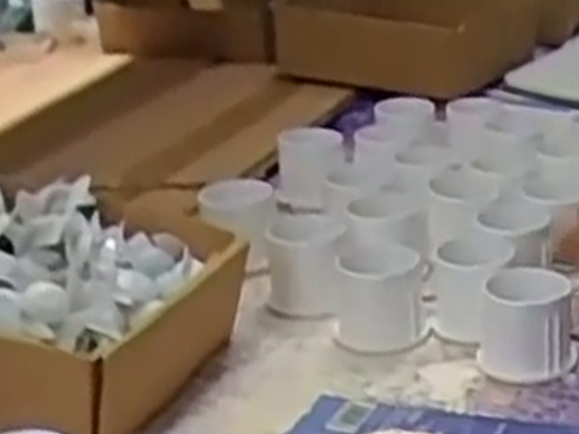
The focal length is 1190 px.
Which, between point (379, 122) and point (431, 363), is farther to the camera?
point (379, 122)

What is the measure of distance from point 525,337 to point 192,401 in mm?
190

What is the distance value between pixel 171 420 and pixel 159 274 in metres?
0.101

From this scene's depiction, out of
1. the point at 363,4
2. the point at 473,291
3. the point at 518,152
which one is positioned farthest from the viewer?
the point at 363,4

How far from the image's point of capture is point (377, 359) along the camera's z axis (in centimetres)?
71.4

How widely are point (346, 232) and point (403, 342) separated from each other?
8.2 cm

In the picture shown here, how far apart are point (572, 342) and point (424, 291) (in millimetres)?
121

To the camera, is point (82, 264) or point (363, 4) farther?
point (363, 4)

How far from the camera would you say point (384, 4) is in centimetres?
138.2

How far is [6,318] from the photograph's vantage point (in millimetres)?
616

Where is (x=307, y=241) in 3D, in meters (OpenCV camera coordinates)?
(0.012, 0.015, 0.765)

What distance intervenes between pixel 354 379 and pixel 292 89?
55.6 centimetres

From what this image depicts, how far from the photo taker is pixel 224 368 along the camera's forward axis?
724 mm

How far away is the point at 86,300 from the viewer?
674 millimetres

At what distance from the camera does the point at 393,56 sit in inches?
48.02

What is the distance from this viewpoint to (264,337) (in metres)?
0.753

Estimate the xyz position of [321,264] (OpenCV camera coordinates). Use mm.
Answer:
(20, 30, 766)

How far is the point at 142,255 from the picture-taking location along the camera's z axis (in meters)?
0.741

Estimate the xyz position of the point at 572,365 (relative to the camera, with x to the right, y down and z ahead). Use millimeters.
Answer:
(160, 84, 663)

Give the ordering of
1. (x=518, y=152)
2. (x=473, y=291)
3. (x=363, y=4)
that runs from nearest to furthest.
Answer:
(x=473, y=291)
(x=518, y=152)
(x=363, y=4)

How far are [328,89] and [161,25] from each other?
21.5cm

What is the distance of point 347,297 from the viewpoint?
75.2 cm

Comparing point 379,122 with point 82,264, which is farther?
point 379,122
